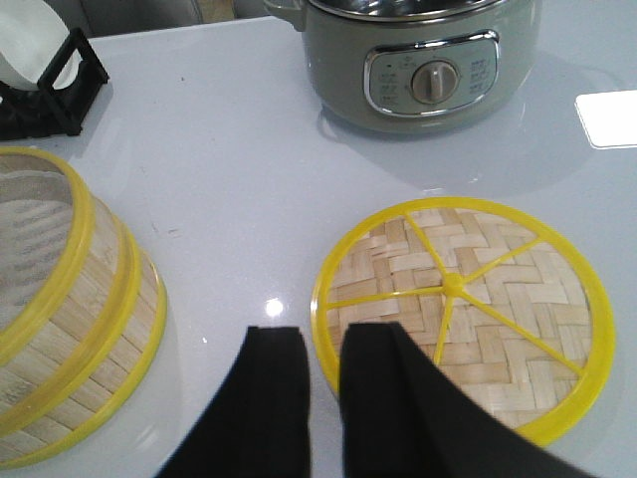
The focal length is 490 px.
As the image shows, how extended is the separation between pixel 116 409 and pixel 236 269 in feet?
0.489

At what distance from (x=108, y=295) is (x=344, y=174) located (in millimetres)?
259

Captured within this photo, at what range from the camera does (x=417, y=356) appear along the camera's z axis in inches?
3.72

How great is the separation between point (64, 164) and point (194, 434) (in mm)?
347

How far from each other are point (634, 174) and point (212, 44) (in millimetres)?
554

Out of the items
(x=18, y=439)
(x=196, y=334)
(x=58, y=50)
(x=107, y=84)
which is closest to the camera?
(x=18, y=439)

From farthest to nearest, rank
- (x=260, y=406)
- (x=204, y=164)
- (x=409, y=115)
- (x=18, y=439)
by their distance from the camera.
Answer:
1. (x=204, y=164)
2. (x=409, y=115)
3. (x=18, y=439)
4. (x=260, y=406)

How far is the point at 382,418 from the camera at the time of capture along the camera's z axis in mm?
81

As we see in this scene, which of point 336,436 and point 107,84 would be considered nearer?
point 336,436

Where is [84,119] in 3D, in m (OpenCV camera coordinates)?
(-0.301, -0.141, 0.643)

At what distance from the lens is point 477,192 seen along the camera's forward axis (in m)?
0.469

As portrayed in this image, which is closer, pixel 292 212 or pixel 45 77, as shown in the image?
pixel 292 212

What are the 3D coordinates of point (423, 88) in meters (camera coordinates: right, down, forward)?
(0.098, -0.126, 0.444)

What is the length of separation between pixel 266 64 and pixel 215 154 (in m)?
0.175

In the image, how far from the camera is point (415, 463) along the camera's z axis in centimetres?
7.2

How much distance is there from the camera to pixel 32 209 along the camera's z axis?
1.322 feet

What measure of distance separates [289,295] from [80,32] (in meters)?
0.461

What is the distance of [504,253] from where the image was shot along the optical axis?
38.6 cm

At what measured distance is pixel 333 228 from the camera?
0.469 metres

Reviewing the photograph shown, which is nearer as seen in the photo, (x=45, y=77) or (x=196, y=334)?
(x=196, y=334)

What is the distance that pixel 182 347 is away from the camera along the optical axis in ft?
1.359

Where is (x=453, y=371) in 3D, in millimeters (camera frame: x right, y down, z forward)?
(94, 98, 335)

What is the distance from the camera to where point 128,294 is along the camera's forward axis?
1.239 ft
